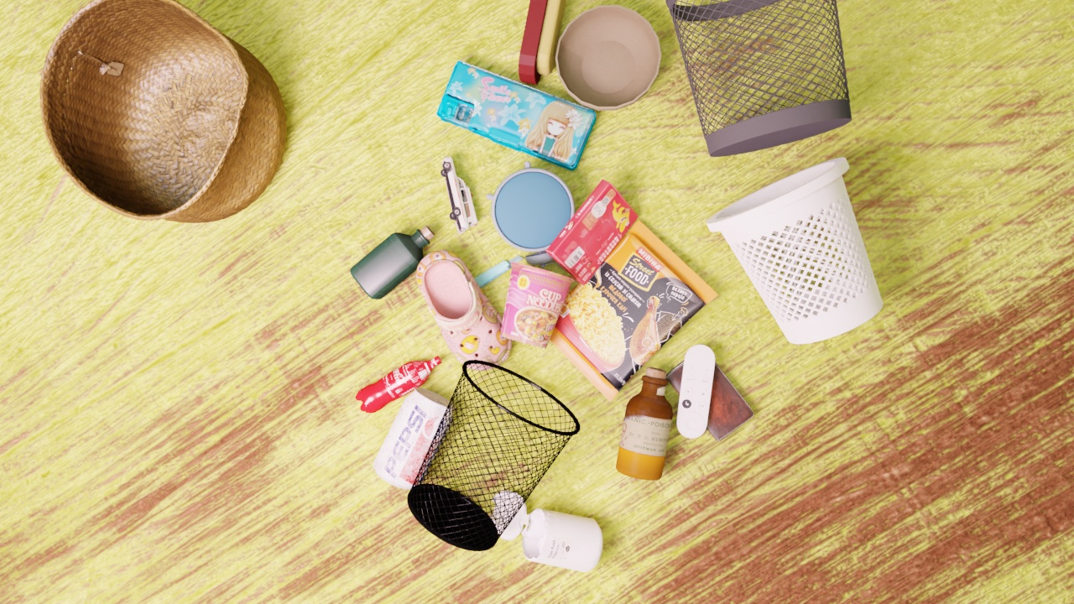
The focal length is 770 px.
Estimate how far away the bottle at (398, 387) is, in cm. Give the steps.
Opposite edges: (360, 405), (440, 358)
Real size: about 14.0 cm
Size in pixels = sqrt((440 - 360)^2 + (405 - 358)^2) = 93 px
Depth = focal length * real size / size in pixels = 770 * 14.0 / 93 = 115.9 cm
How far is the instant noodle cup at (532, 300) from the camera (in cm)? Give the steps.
Opposite edges: (543, 268), (523, 343)
Real size: about 11.2 cm
Size in pixels = sqrt((543 - 523)^2 + (343 - 268)^2) = 78 px
Depth = focal length * real size / size in pixels = 770 * 11.2 / 78 = 110.6 cm
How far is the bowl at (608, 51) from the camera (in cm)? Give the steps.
Opposite edges: (555, 57), (661, 57)
Real size: about 15.5 cm
Size in pixels = 661 - 555 = 106 px
Depth = focal length * real size / size in pixels = 770 * 15.5 / 106 = 112.6 cm
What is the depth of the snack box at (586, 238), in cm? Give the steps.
Opposite edges: (622, 196), (564, 269)
Real size: about 13.4 cm
Size in pixels = sqrt((622 - 564)^2 + (269 - 196)^2) = 93 px
Depth = focal length * real size / size in pixels = 770 * 13.4 / 93 = 110.9 cm
